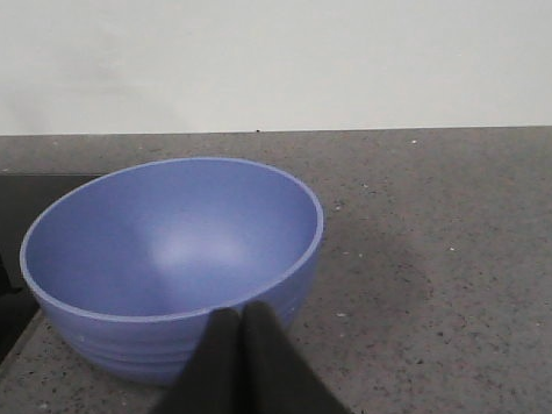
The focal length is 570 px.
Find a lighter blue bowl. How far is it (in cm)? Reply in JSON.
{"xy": [157, 244], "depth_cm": 35.2}
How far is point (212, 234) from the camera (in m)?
0.347
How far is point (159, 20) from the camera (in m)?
0.537
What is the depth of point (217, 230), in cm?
34.6
